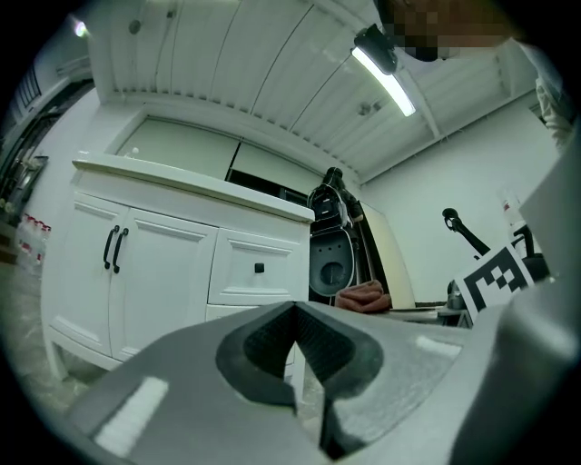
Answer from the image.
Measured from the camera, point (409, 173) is 204.0cm away.
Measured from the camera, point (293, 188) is 226.2cm away.
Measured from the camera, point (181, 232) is 32.9cm away.
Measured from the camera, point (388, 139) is 189.8cm away.
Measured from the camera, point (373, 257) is 169.3cm away.
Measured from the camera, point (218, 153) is 173.9cm away.
